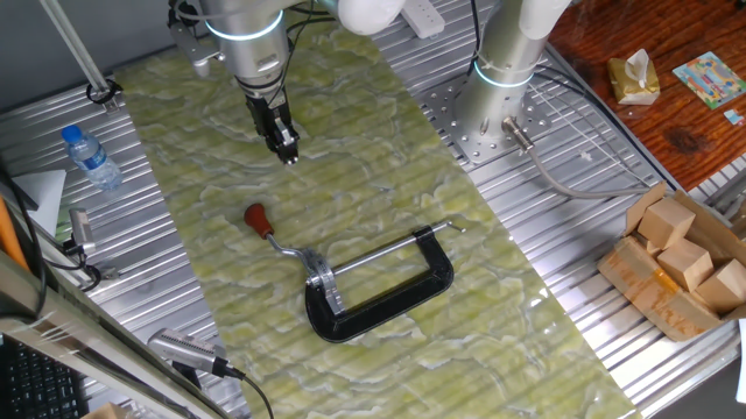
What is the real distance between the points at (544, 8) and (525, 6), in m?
0.034
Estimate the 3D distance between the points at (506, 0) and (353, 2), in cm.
43.0
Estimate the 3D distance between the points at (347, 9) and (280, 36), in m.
0.138
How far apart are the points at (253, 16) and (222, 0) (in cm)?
4.2
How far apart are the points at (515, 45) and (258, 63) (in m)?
0.503
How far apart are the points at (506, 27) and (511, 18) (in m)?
0.023
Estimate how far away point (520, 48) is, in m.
0.986
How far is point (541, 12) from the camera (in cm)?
89.8
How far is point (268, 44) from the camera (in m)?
0.701
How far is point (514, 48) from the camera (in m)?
0.988
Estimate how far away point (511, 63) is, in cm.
102.2
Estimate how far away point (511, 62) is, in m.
1.019
